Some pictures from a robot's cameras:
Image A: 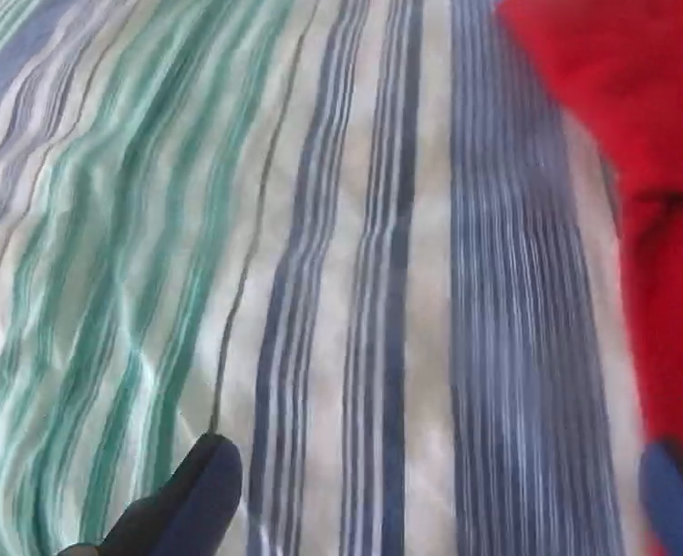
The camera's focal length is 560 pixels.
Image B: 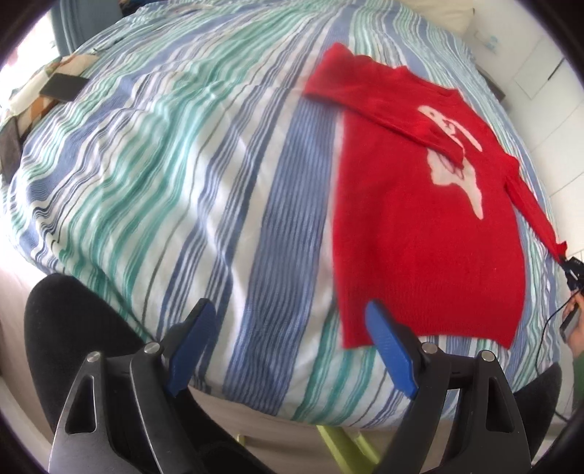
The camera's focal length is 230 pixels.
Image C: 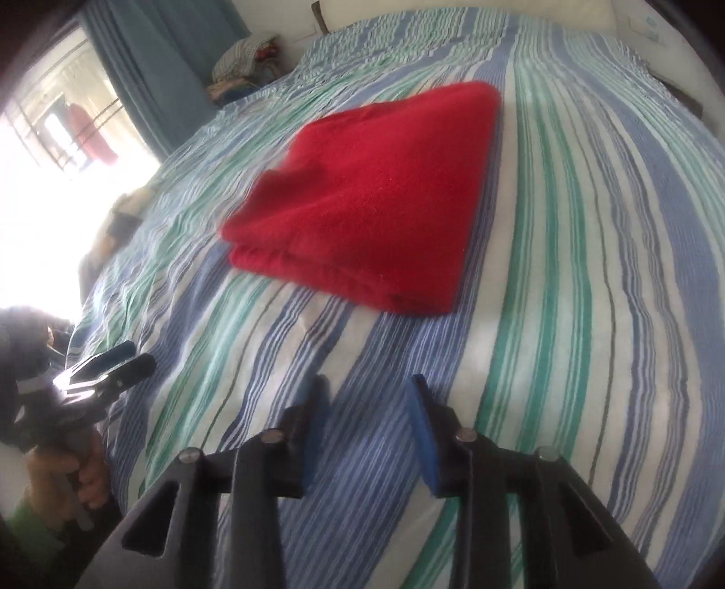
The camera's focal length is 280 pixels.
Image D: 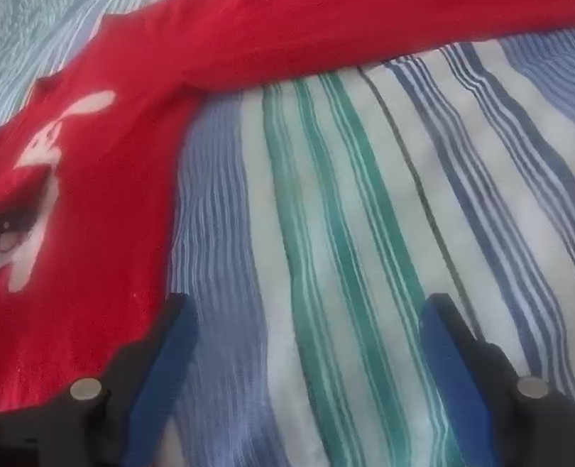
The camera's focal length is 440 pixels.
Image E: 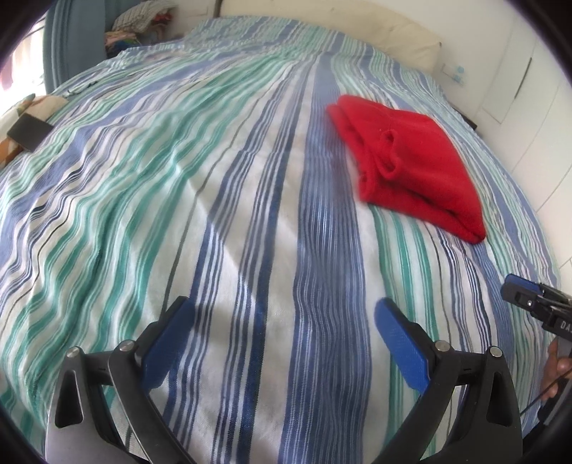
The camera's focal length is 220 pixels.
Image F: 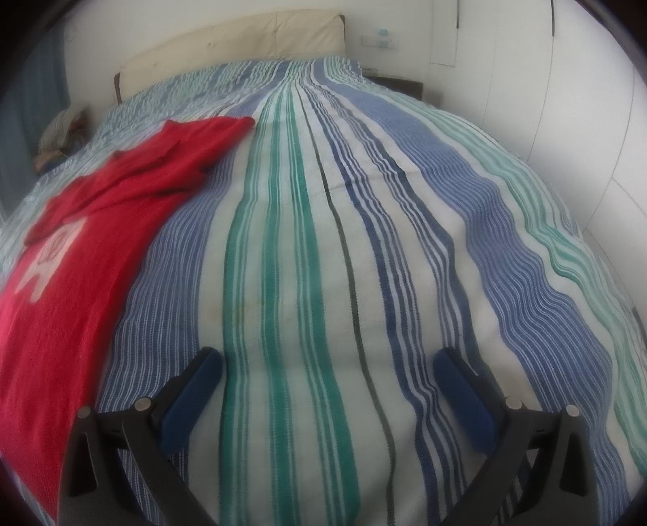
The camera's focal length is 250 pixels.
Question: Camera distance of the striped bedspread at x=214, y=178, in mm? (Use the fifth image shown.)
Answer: 160 mm

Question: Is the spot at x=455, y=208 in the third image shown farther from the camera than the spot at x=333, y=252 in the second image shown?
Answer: no

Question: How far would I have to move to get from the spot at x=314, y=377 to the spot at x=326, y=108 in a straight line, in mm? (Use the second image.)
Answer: 283 mm

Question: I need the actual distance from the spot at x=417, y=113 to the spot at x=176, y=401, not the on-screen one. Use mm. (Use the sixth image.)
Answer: 359 mm

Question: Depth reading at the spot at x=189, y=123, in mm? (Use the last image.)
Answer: 283 mm

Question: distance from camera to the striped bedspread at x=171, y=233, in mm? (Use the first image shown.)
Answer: 211 mm

